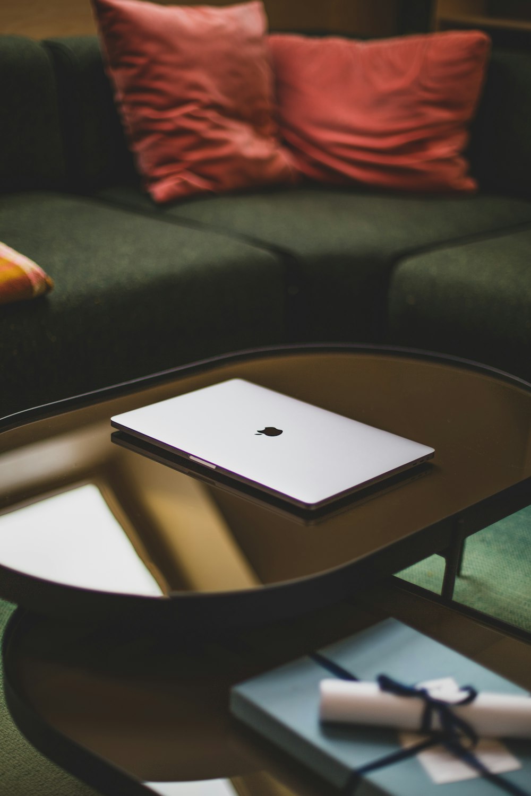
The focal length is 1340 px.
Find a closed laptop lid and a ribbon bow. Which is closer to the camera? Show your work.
Closed laptop lid: pixel (271, 441), depth ≈ 155.6 cm
Ribbon bow: pixel (436, 709), depth ≈ 122.7 cm
Depths: 122.7 < 155.6
Answer: ribbon bow
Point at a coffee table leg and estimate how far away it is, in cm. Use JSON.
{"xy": [453, 561], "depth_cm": 147.1}
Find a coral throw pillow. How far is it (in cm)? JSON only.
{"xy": [380, 107], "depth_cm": 283.3}
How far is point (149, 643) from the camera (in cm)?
140.7
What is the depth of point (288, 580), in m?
1.310
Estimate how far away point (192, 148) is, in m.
2.711
